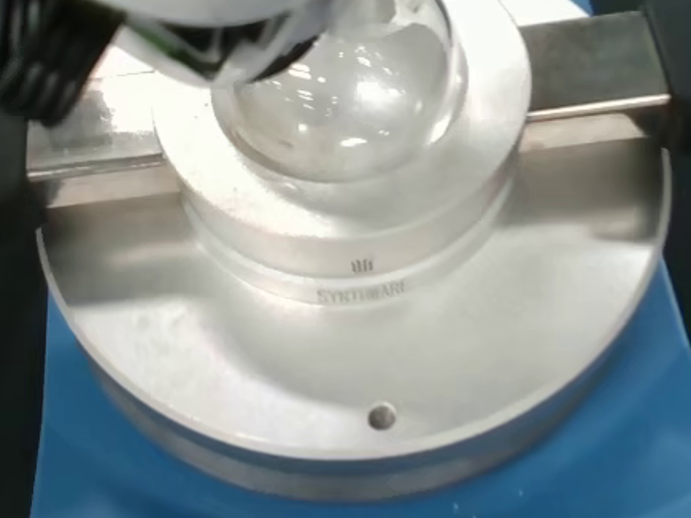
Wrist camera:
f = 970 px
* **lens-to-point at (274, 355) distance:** 20.9 centimetres
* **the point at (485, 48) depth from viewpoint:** 21.1 centimetres
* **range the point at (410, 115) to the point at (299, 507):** 9.5 centimetres
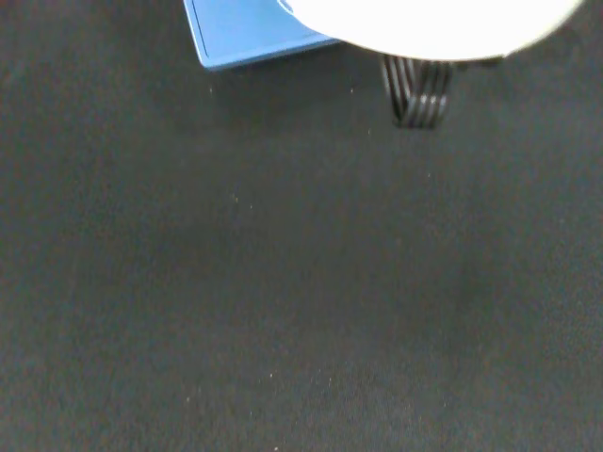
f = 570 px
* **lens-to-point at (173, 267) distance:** 26.7 centimetres
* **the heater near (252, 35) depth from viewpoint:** 25.4 centimetres
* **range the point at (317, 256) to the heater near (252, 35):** 10.3 centimetres
